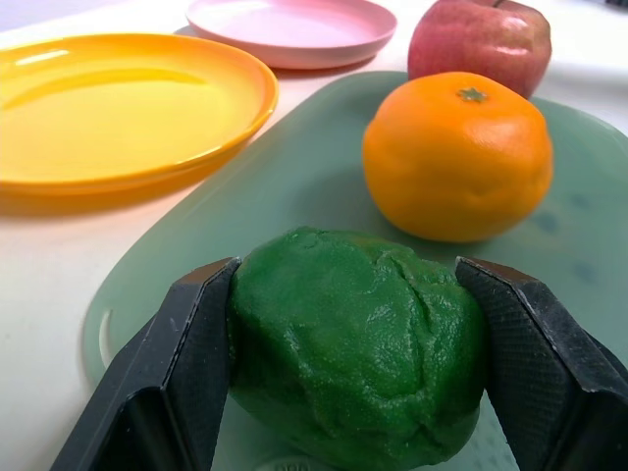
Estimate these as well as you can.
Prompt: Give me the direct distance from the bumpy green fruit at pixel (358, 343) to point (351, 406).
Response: 1.1 centimeters

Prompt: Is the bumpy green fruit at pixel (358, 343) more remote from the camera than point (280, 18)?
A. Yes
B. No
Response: B. No

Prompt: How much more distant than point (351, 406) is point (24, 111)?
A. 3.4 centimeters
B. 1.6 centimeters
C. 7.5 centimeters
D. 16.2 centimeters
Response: D. 16.2 centimeters

